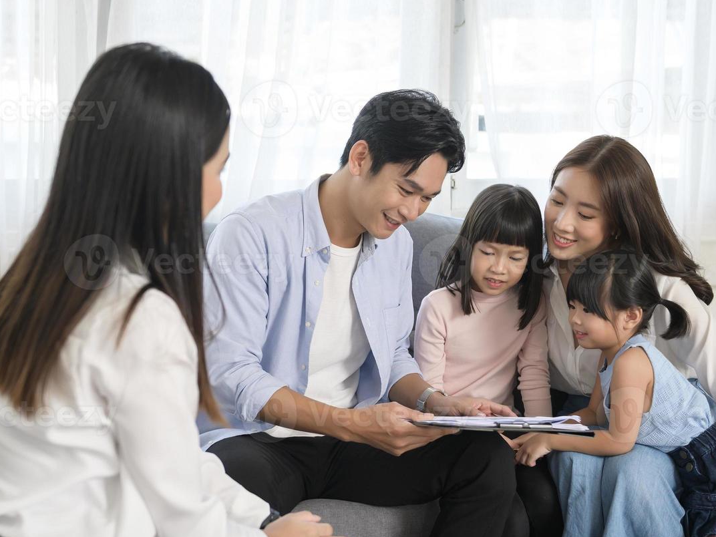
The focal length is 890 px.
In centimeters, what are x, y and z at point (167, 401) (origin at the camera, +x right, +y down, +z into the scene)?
(-23, 16, 106)

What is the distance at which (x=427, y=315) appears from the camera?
214 cm

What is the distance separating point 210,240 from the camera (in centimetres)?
192

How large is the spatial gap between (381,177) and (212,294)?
0.42 m

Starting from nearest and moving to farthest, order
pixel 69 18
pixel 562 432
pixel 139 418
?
pixel 139 418 < pixel 562 432 < pixel 69 18

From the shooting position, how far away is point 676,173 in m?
3.24

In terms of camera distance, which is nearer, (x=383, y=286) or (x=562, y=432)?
(x=562, y=432)

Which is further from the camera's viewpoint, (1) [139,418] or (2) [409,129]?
(2) [409,129]

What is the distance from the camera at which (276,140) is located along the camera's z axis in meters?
2.75

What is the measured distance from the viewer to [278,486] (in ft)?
5.68

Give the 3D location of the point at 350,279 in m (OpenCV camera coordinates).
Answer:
(-0.02, 0.02, 1.97)

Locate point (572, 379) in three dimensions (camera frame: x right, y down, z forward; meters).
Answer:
(0.51, 0.26, 2.11)

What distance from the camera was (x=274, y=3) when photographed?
8.86ft

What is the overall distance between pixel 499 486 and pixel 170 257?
95cm

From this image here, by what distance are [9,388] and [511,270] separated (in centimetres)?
128

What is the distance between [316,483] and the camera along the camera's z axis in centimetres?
182

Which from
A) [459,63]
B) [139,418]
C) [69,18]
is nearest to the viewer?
[139,418]

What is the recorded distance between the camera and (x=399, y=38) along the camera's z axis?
9.47 feet

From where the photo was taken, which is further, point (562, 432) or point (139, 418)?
point (562, 432)

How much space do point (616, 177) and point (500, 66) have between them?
1158mm

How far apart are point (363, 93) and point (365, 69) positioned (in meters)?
0.07

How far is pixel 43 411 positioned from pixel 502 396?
1355 millimetres

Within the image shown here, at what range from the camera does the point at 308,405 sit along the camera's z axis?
1.76 m
